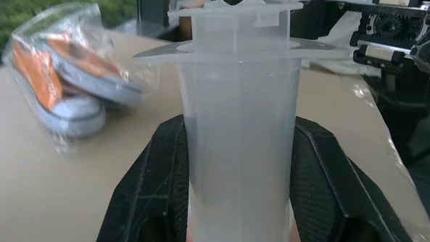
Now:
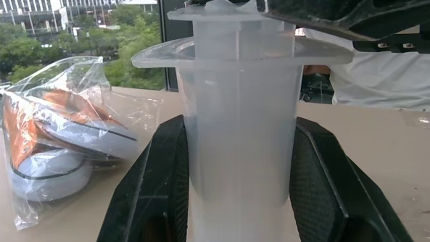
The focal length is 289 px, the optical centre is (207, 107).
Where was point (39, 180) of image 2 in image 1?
[73, 122]
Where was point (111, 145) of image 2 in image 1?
[123, 98]
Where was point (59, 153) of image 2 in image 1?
[84, 101]
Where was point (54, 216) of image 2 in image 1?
[85, 147]
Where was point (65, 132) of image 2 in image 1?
[86, 84]
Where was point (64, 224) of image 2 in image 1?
[95, 153]
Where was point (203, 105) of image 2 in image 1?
moved
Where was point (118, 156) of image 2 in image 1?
[128, 105]
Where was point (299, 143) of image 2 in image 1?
on the gripper
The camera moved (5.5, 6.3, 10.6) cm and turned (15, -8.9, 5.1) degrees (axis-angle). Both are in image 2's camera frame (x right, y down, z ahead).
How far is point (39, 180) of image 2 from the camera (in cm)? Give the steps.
Match in image 1: (73, 122)
Lens distortion: small
Without the rotation = (73, 122) rotated by (-15, 8.9, -5.1) degrees = (124, 208)
Disparity in x = 124 − 39 = 85 px
Pixels from centre = 124 − 207 = -83 px
Depth = (focal length × move right − pixels from centre × move ahead) / disparity = (289 × 5.5 − (-83) × 10.6) / 85 = (1589.5 − (-879.8)) / 85 = 2469.3 / 85 = 29.1 cm
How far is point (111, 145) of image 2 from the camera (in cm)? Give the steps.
Match in image 1: (123, 98)
Lens distortion: small
Without the rotation = (123, 98) rotated by (-15, 8.9, -5.1) degrees = (171, 180)
Disparity in x = 171 − 111 = 60 px
Pixels from centre = 171 − 207 = -36 px
Depth = (focal length × move right − pixels from centre × move ahead) / disparity = (289 × 5.5 − (-36) × 10.6) / 60 = (1589.5 − (-381.6)) / 60 = 1971.1 / 60 = 32.9 cm
